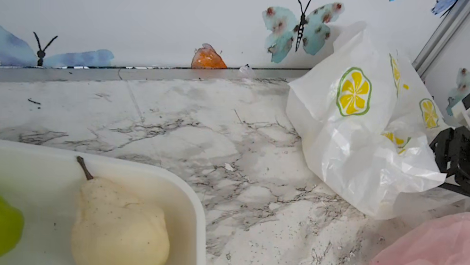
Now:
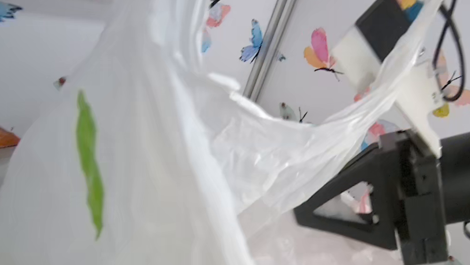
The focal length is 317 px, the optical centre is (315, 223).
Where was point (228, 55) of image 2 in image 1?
[421, 5]
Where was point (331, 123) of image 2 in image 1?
moved
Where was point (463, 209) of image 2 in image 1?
moved
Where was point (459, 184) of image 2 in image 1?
moved
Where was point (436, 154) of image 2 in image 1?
moved
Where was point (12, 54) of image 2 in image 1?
out of view
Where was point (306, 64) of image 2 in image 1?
out of view
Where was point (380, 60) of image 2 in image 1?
moved
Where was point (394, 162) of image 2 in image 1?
moved
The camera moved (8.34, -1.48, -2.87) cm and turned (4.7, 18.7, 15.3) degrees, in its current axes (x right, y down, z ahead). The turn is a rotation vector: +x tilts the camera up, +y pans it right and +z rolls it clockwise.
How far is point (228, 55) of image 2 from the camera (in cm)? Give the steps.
In image 1: (421, 5)
Lens distortion: small, but non-square pixels can throw off triangulation
Depth ≈ 70.5 cm
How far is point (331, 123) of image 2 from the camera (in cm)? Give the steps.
In image 1: it moved, so can't triangulate
Depth ≈ 13.4 cm
